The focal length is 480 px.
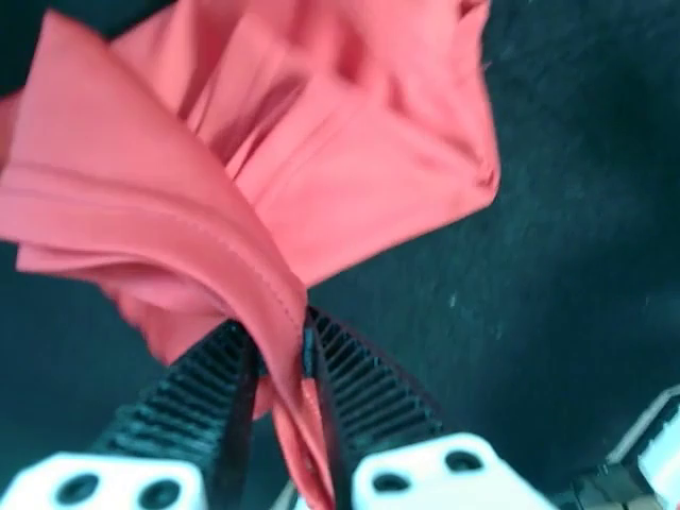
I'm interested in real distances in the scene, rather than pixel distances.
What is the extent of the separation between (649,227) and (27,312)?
316mm

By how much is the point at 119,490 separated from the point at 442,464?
0.047 metres

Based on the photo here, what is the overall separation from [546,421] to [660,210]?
113mm

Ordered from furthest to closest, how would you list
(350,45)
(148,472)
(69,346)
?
(69,346)
(350,45)
(148,472)

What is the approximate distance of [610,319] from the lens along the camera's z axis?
0.227 metres

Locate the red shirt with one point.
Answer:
(351, 138)

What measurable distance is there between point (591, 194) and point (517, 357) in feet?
0.275

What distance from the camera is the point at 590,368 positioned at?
0.233 metres

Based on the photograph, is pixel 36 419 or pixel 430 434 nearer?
pixel 430 434

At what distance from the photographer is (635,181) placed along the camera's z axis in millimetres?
212

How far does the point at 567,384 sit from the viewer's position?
236 mm

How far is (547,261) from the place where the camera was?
0.225 meters

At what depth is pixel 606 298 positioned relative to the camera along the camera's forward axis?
225 mm

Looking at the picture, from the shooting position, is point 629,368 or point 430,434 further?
point 629,368

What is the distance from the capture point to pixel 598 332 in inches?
9.02

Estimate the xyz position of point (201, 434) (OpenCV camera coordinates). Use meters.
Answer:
(-0.023, 0.031, 0.082)

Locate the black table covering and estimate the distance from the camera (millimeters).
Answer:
(573, 266), 223 millimeters

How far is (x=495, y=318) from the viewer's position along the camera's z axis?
234 millimetres

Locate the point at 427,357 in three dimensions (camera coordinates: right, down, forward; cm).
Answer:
(4.4, 5.3, 24.1)
